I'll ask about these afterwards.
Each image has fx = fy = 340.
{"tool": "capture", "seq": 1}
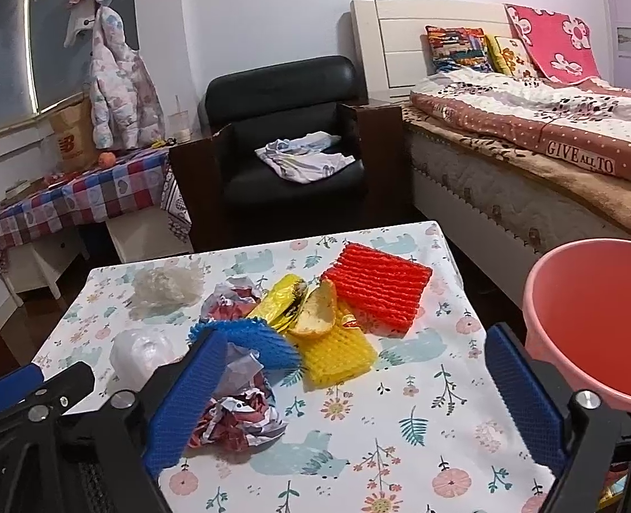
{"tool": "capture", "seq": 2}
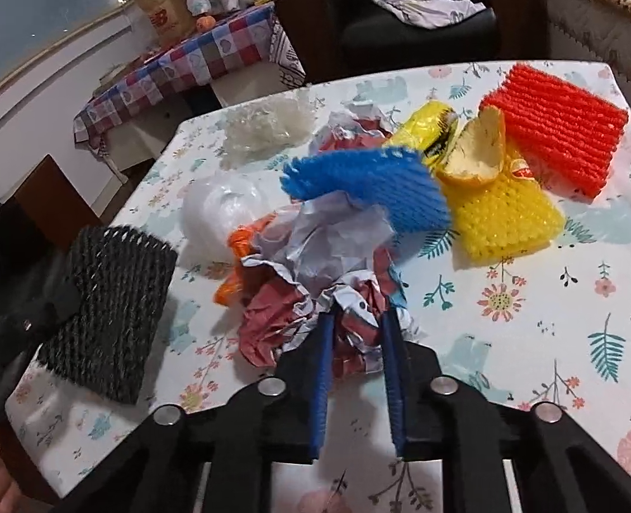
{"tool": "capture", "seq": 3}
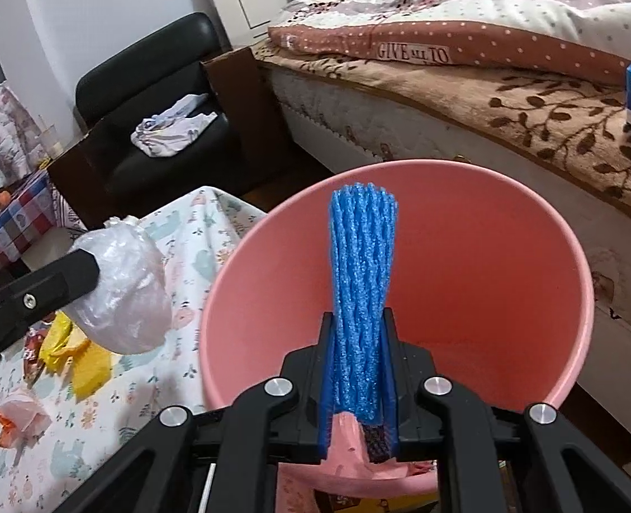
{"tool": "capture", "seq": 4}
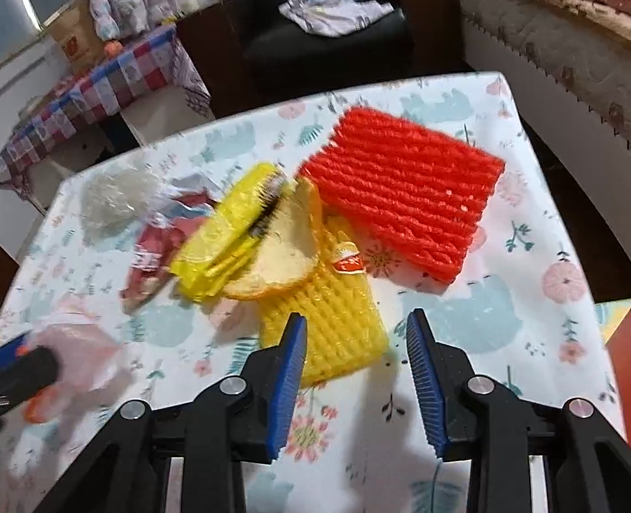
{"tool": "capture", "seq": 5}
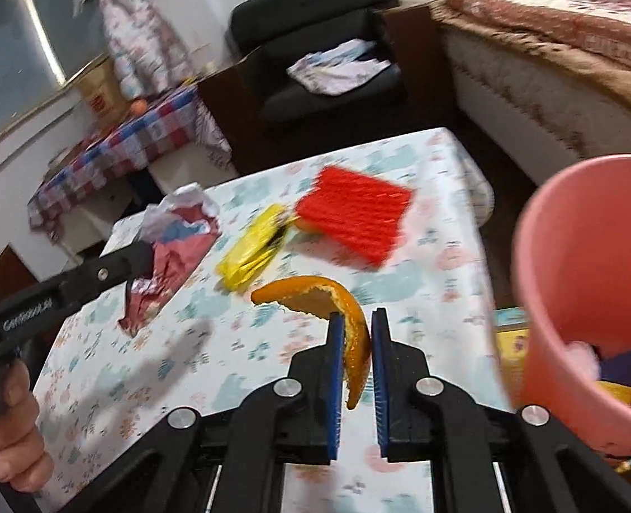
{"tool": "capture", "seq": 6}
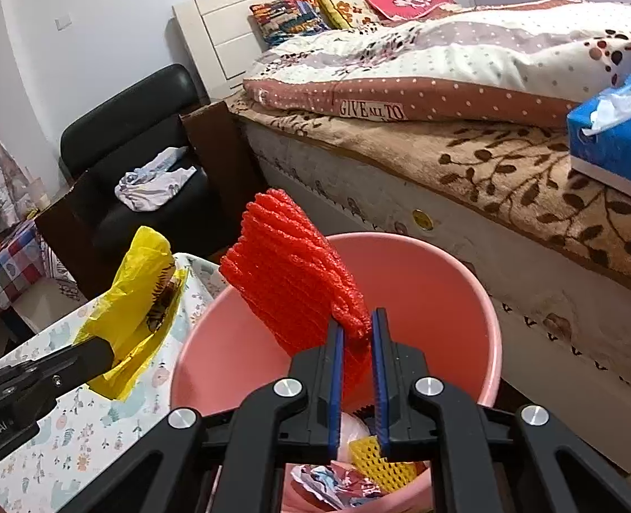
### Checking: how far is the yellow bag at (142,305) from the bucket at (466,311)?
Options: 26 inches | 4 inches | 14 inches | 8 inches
8 inches

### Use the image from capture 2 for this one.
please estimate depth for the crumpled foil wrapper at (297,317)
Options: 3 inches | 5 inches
5 inches

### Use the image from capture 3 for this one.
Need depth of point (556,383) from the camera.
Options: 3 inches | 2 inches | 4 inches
4 inches

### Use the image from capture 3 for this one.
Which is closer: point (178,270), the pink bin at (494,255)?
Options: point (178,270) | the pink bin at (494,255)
the pink bin at (494,255)

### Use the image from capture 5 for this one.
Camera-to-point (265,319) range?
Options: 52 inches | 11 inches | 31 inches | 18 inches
11 inches

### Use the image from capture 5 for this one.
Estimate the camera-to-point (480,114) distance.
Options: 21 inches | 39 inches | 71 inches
39 inches

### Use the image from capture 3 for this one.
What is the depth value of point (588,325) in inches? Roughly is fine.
4 inches

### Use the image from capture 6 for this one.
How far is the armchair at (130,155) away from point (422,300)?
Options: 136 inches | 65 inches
65 inches

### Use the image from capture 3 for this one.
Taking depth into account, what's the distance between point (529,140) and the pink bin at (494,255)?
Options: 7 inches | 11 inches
7 inches

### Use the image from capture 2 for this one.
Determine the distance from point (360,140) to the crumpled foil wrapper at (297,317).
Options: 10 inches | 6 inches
6 inches

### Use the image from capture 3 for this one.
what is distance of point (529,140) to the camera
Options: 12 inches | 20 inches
12 inches

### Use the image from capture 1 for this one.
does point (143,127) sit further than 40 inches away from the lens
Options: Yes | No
Yes

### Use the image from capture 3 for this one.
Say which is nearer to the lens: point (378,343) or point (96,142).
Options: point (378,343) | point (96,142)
point (378,343)

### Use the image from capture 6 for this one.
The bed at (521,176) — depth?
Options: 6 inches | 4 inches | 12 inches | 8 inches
12 inches

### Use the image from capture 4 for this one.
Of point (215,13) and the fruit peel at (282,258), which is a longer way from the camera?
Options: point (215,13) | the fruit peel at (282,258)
point (215,13)

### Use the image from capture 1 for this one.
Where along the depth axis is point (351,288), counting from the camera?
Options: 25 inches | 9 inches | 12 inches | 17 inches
12 inches

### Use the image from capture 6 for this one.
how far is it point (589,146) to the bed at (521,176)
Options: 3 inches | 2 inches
3 inches

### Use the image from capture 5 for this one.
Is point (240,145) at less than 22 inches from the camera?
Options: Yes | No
No

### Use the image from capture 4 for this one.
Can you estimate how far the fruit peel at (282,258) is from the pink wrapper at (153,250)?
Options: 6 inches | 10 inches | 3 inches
3 inches

